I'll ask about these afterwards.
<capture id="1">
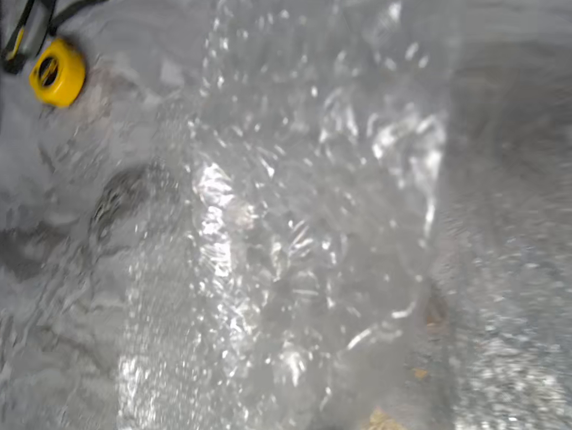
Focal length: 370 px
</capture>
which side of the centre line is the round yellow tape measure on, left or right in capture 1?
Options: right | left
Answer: left
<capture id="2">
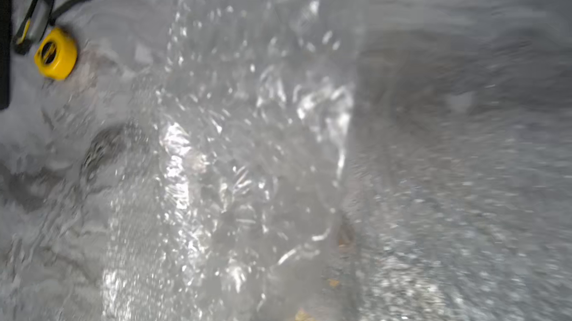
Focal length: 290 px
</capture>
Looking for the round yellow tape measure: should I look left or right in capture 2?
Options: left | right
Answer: left
